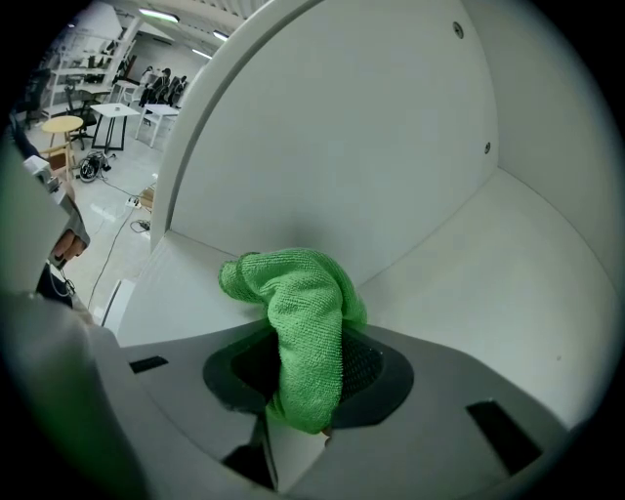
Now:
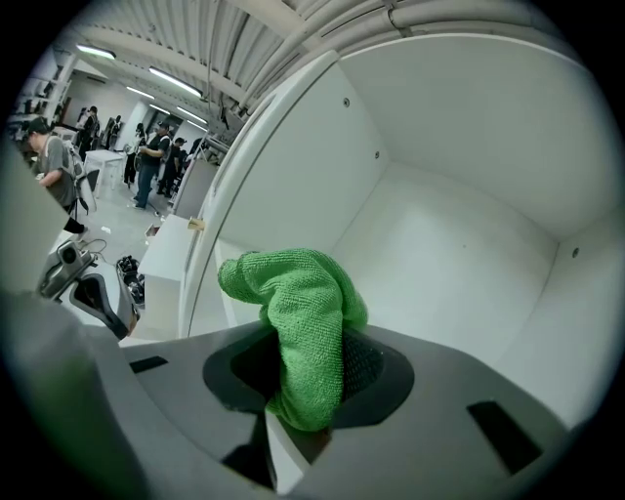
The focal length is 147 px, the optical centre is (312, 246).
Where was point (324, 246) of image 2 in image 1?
[360, 273]
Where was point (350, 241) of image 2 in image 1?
[403, 277]
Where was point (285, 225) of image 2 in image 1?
[295, 231]
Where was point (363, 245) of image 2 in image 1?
[423, 294]
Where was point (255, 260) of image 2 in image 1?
moved
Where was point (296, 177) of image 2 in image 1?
[335, 130]
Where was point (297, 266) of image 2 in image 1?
moved
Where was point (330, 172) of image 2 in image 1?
[414, 145]
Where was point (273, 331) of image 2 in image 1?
on the gripper
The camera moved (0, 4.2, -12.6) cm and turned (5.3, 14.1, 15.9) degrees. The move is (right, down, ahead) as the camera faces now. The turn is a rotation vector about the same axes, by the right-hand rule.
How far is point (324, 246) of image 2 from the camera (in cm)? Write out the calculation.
In image 1: (360, 273)
Lens distortion: small
Corrected for the turn = (360, 273) rotated by (-5.3, -14.1, -15.9) degrees = (330, 276)
Disparity in y = 276 − 246 = 30 px
Pixels from centre = 276 − 246 = 30 px
Depth = (focal length × move down − pixels from centre × move ahead) / disparity = (147 × 4.2 − 30 × (-12.6)) / 30 = (617.4 − (-378)) / 30 = 995.4 / 30 = 33.2 cm
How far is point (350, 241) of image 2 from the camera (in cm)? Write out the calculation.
In image 1: (403, 277)
Lens distortion: too large to triangulate
Estimated depth ≈ 32.8 cm
